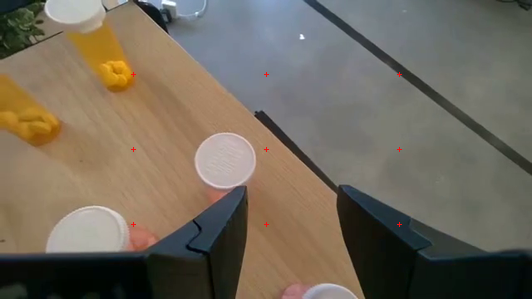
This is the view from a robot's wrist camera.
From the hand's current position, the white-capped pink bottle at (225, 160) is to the left.
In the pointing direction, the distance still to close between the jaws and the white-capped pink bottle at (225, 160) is 1.1 cm.
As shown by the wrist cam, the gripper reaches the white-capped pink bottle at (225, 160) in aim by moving up.
